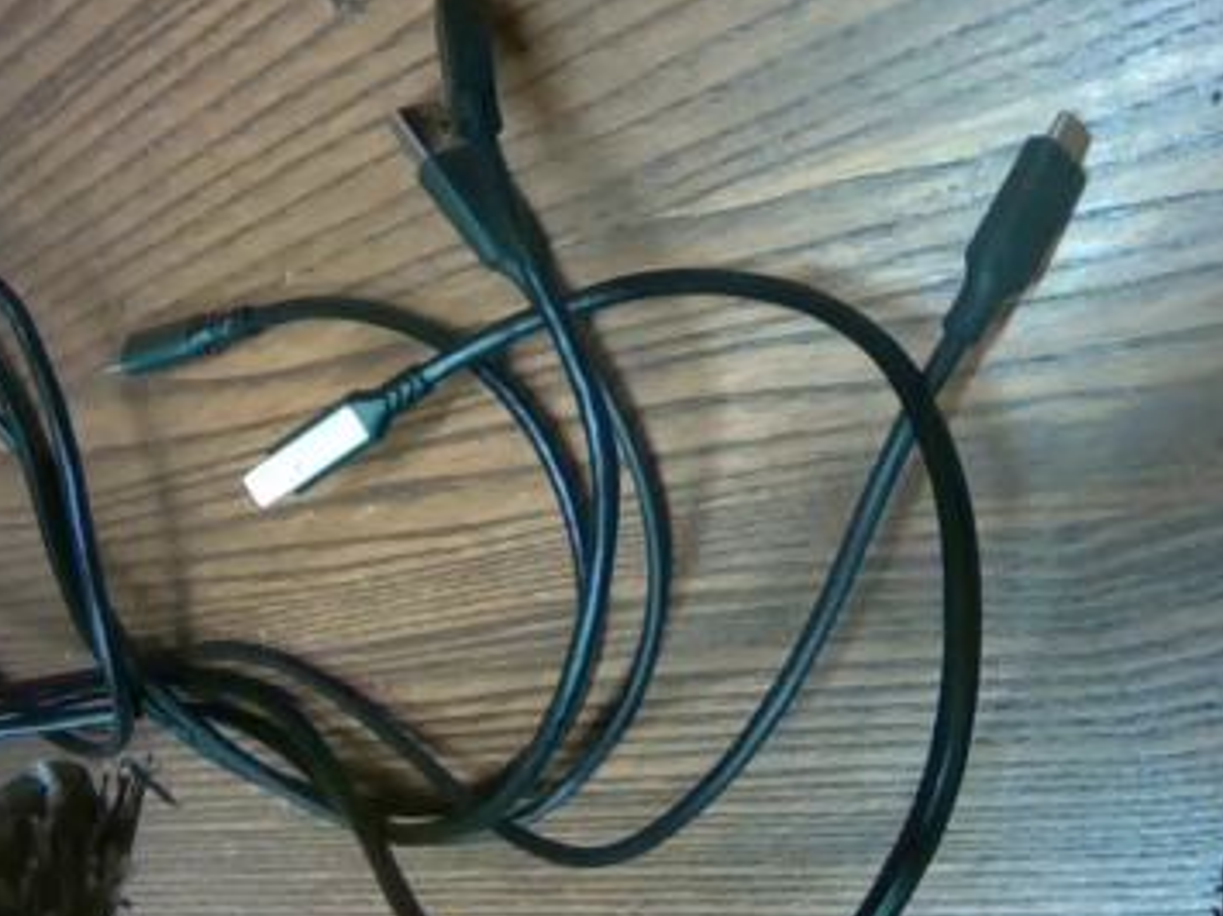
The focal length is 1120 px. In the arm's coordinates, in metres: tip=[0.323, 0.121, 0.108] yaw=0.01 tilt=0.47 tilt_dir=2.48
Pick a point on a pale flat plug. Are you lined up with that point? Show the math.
Pale flat plug: at (318, 449)
Spot straight below the gripper: (929, 532)
Error right in the picture ≈ -0.134 m
Error up in the picture ≈ 0.006 m
Picture right, in the arm's axes = (cos(yaw), sin(yaw)) = (cos(0.01), sin(0.01)) = (1.000, 0.010)
Picture up, in the arm's axes = (-sin(yaw), cos(yaw)) = (-0.010, 1.000)
Move = error right × picture right + error up × picture up = -0.134 × (1.000, 0.010) + 0.006 × (-0.010, 1.000) = (-0.134, 0.005) m
Goal = tip + move = (0.323, 0.121) + (-0.134, 0.005) = (0.189, 0.126) m
Distance to move = √((-0.134)² + 0.005²) = 0.134 m
Lined up (within 0.02 m)? 0.134 ≥ 0.02, so no
